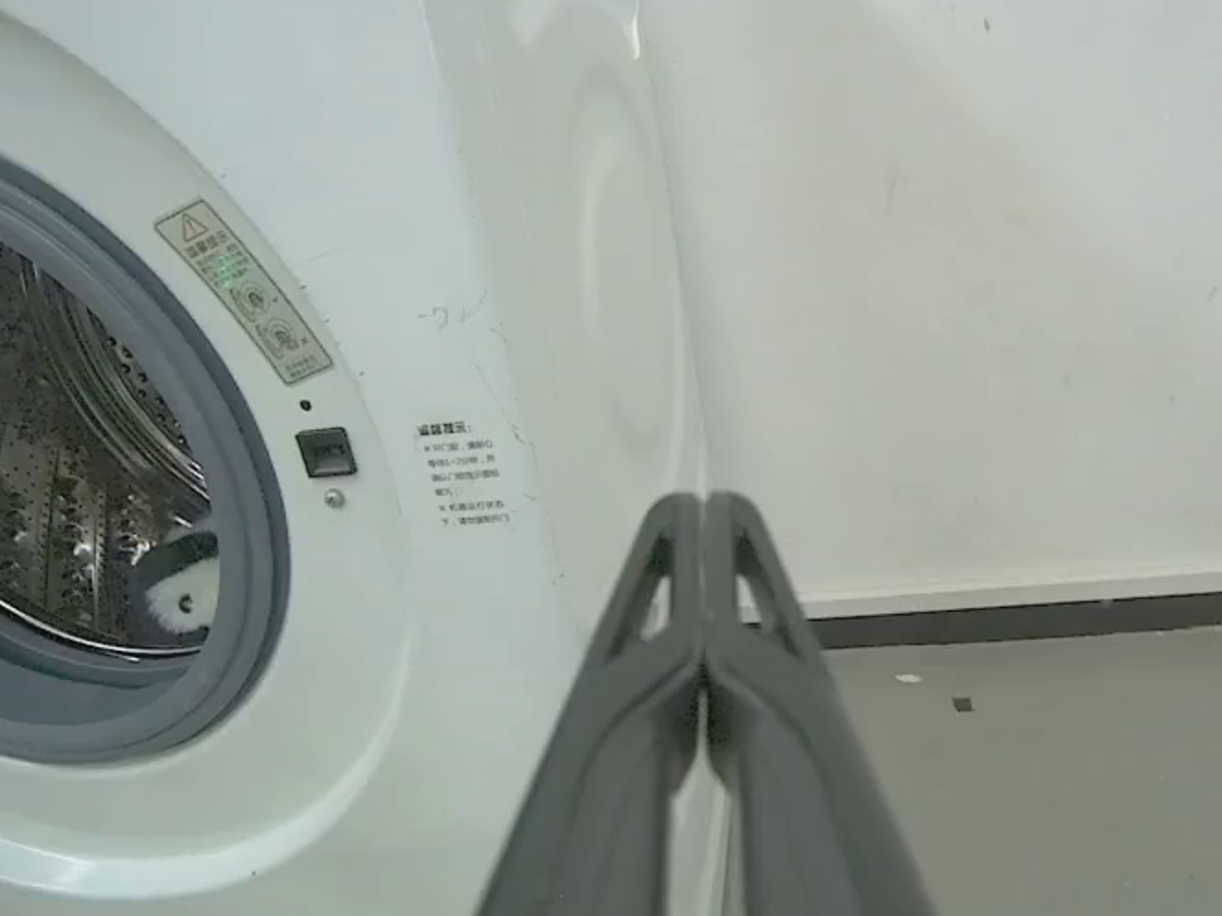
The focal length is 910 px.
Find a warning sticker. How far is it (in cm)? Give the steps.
Position in the image: (196, 231)
Endpoints: (177, 210), (316, 373)
Span in pixels = sqrt((316 - 177)^2 + (373 - 210)^2) = 214 px
Physical span: about 8.3 cm
Distance from the camera = focal length * physical span / span in pixels = 910 * 8.3 / 214 = 35.3 cm
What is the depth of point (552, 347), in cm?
40.2
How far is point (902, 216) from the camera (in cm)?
81.4
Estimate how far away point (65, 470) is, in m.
0.669
